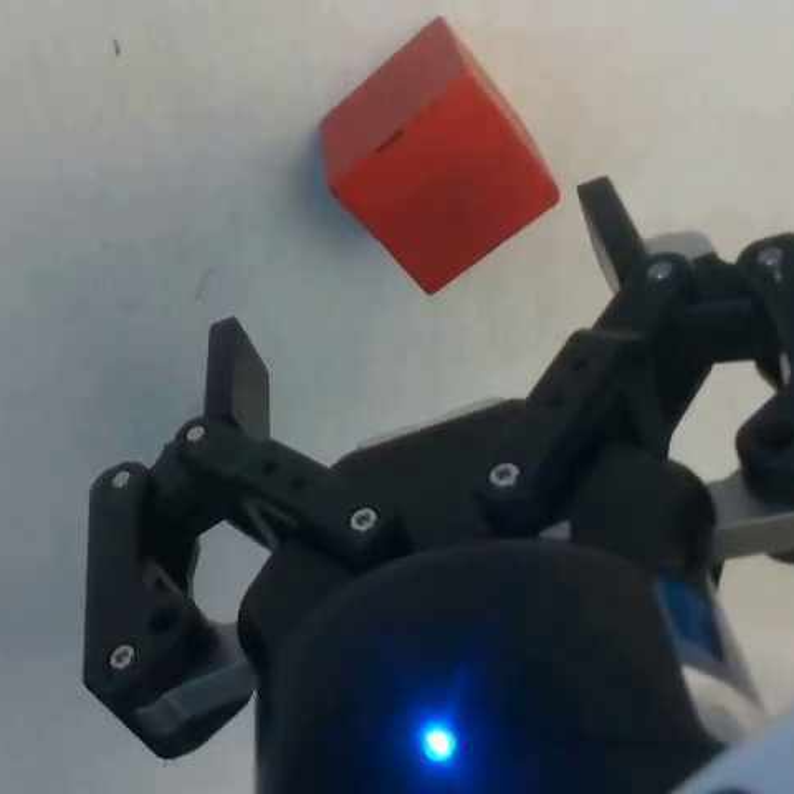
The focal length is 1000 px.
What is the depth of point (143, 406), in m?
0.39
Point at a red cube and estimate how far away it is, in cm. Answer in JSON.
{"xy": [432, 161], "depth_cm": 27.9}
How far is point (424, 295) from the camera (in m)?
0.36
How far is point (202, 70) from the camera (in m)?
0.31
